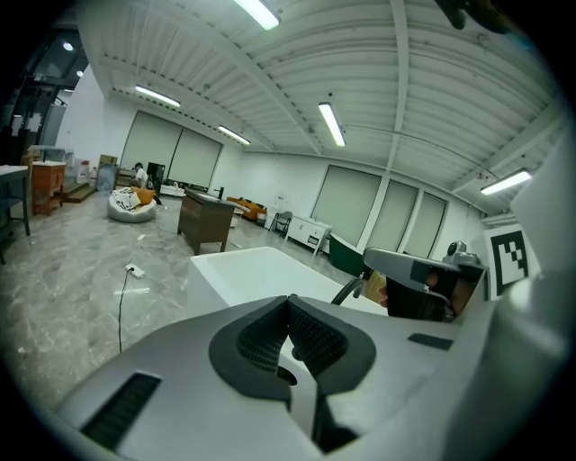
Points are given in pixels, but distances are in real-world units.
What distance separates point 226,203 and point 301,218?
2.328 meters

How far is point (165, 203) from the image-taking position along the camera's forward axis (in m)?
3.131

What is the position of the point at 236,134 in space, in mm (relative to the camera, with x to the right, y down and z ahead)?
(-1587, -2986, 3561)

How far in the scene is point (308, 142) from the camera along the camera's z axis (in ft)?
12.021

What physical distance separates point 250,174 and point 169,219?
3.821m

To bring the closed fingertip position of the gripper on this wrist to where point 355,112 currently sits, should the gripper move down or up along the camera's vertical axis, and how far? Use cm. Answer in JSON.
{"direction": "up", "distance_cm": 211.1}

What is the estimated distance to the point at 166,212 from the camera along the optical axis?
2.612m

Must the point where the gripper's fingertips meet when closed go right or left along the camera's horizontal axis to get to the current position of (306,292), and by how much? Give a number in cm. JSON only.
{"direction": "right", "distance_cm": 13.7}

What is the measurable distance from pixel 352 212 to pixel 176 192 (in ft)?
20.083

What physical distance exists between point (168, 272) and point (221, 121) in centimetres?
465.0

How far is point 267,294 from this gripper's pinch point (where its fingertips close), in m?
1.116

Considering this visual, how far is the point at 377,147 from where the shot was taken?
2.498 meters

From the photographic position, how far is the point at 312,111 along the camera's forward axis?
217.0 cm

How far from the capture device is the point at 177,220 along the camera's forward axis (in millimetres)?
2486

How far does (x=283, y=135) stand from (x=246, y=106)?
1.427 metres

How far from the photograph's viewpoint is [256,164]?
524.1 cm

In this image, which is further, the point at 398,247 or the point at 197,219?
the point at 398,247

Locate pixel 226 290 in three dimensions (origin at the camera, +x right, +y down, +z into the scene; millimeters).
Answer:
(-266, 260, 537)

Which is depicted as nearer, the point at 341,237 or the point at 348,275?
the point at 348,275

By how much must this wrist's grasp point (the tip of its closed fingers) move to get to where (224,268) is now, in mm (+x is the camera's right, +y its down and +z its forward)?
(-402, 184, 684)

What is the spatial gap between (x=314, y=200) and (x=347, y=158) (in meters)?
1.567

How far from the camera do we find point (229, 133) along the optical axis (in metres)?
3.458

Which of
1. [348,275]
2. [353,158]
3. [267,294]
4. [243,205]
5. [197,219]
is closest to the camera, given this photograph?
[267,294]

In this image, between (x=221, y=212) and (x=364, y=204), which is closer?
(x=221, y=212)

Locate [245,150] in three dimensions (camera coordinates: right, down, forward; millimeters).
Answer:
(-1929, -3660, 5552)

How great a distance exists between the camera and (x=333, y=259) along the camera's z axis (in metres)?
3.176

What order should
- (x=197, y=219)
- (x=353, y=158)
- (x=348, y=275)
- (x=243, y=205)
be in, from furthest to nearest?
(x=243, y=205) > (x=353, y=158) > (x=348, y=275) > (x=197, y=219)
